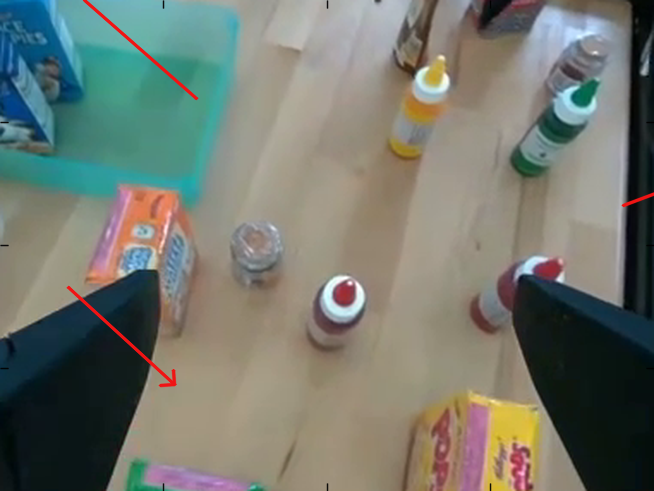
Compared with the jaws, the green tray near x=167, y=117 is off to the left.
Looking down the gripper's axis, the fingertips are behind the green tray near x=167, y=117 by 428 mm.
